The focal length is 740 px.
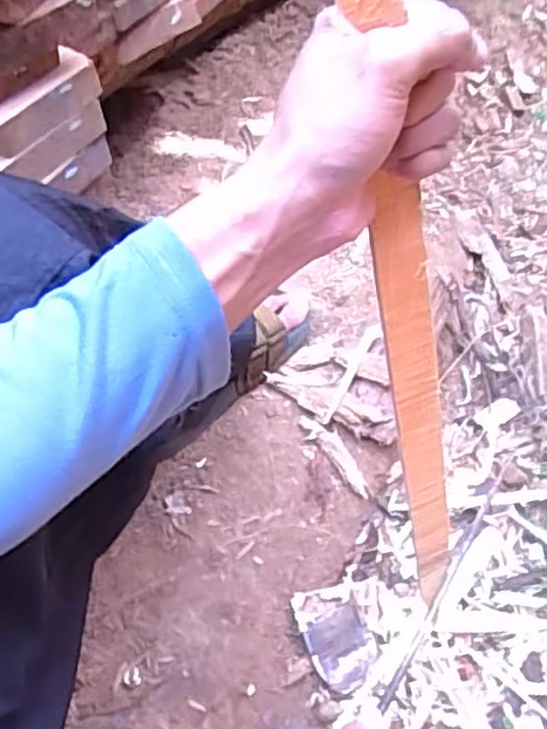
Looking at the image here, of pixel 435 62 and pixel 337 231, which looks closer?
pixel 435 62

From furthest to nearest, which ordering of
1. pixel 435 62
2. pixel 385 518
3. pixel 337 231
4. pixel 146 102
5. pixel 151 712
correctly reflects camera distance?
pixel 146 102
pixel 385 518
pixel 151 712
pixel 337 231
pixel 435 62

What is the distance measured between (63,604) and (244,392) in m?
0.393

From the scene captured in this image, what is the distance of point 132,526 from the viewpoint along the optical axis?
76.0 cm

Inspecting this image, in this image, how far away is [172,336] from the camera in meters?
0.323

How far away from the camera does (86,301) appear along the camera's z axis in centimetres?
31.9

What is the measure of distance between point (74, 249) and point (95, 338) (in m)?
0.086

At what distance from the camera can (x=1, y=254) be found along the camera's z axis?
14.18 inches

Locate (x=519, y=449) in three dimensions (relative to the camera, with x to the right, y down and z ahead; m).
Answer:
(0.307, 0.107, 0.906)

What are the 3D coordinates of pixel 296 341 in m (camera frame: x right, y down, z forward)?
(0.028, -0.026, 0.862)

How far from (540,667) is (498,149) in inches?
32.77

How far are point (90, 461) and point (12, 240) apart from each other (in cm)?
11.9

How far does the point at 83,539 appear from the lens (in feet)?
1.533

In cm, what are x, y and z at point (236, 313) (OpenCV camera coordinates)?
(-1.7, -2.3, 34.3)

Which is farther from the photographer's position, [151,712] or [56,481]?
[151,712]

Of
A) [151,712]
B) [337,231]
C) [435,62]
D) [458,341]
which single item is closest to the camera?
[435,62]

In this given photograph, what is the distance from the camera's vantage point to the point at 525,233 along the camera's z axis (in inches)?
44.11

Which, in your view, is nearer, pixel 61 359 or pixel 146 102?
pixel 61 359

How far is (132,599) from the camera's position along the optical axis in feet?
2.321

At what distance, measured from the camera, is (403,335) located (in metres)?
0.428

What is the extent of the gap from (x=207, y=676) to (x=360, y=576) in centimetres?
19.7

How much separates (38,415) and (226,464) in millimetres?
501

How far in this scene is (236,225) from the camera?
32.1 cm
